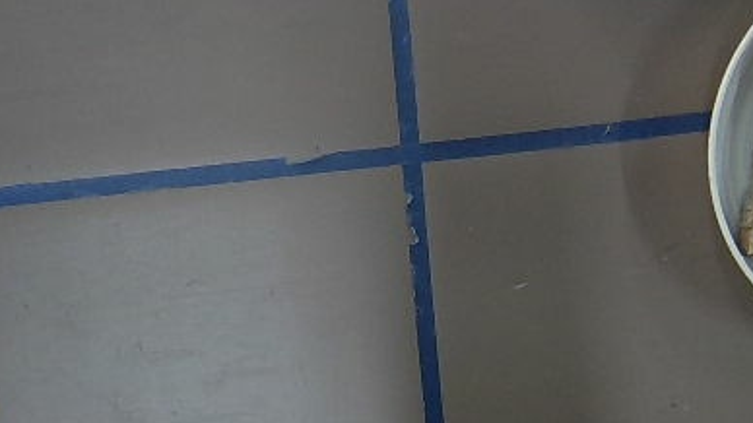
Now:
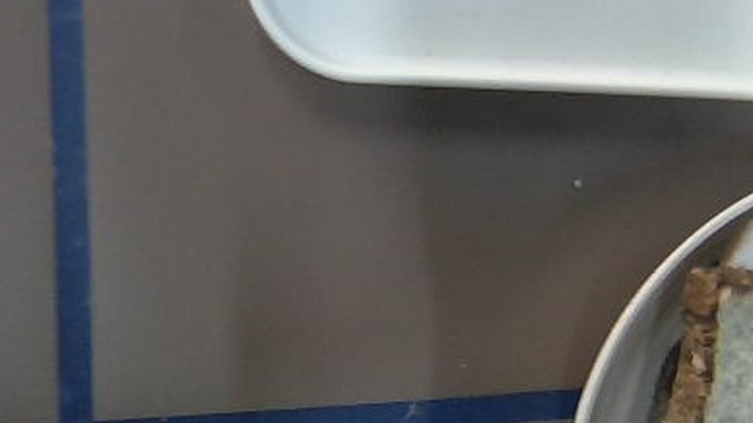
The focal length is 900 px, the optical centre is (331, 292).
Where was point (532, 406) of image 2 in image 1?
[684, 123]
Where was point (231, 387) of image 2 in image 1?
[497, 119]
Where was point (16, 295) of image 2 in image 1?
[374, 72]
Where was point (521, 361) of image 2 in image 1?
[676, 94]
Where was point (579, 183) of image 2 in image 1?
out of view
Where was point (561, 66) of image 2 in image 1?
out of view
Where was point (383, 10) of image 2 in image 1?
out of view
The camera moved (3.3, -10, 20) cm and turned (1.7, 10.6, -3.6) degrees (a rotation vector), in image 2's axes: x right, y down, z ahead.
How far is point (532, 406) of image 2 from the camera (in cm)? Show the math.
Same point in image 1: (684, 123)
Lens distortion: small
Without the rotation = (684, 123) rotated by (-1.7, -10.6, 3.6) degrees = (510, 175)
Shift in y = 175 - 406 = -231 px
Pixels from centre = 175 - 292 = -117 px
Depth = (focal length · move down - pixels from centre · move ahead) / shift = (900 · (-10) - (-117) · 20) / (-231) = (-9000 - (-2340)) / (-231) = -6660 / (-231) = 28.8 cm
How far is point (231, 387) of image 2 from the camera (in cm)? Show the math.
Same point in image 1: (497, 119)
Lens distortion: small
Without the rotation = (497, 119) rotated by (-1.7, -10.6, 3.6) degrees = (338, 155)
Shift in y = 155 - 387 = -232 px
Pixels from centre = 155 - 292 = -137 px
Depth = (focal length · move down - pixels from centre · move ahead) / shift = (900 · (-10) - (-137) · 20) / (-232) = (-9000 - (-2740)) / (-232) = -6260 / (-232) = 27.0 cm
